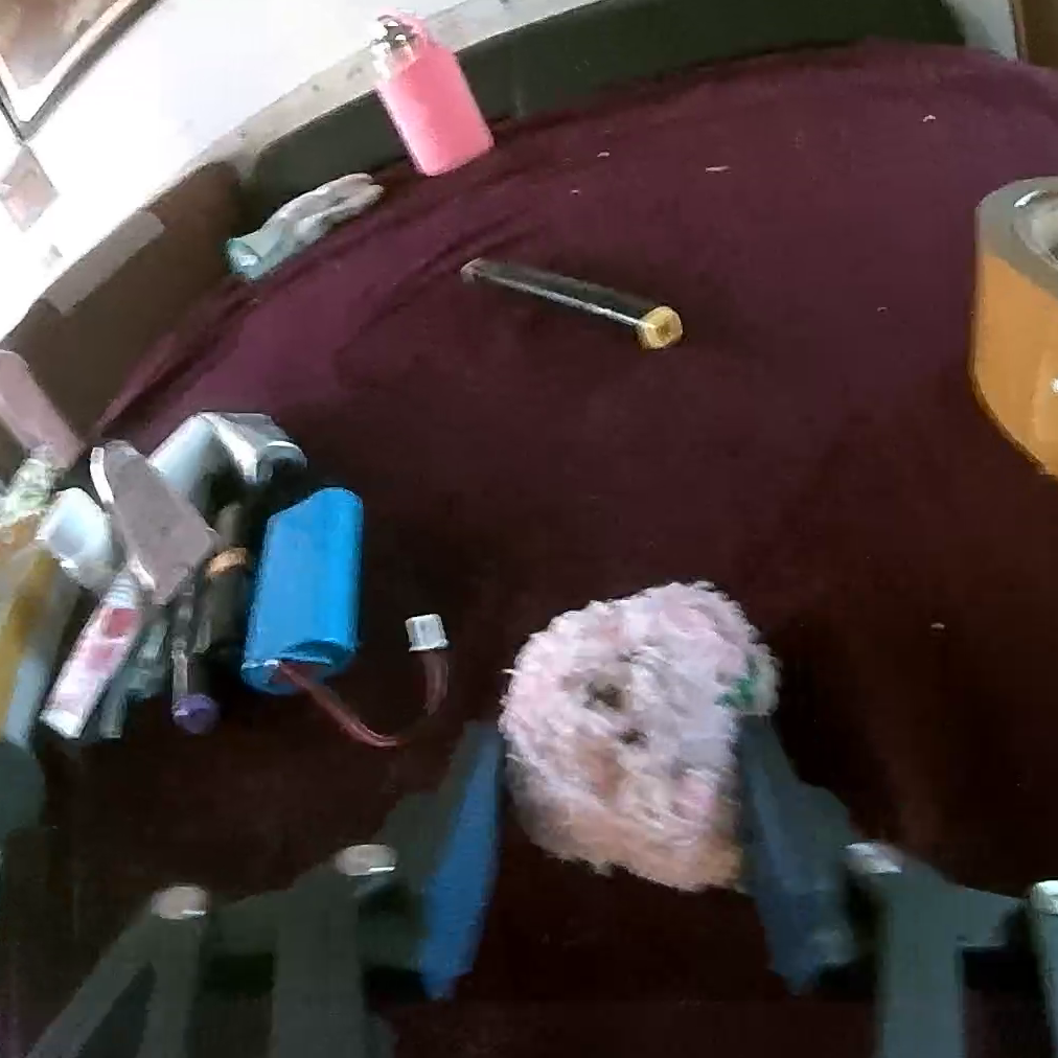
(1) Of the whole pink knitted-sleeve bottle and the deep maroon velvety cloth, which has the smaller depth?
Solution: Of the whole pink knitted-sleeve bottle and the deep maroon velvety cloth, nearest the camera position is the deep maroon velvety cloth.
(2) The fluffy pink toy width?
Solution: For the fluffy pink toy, the width is 4 centimetres.
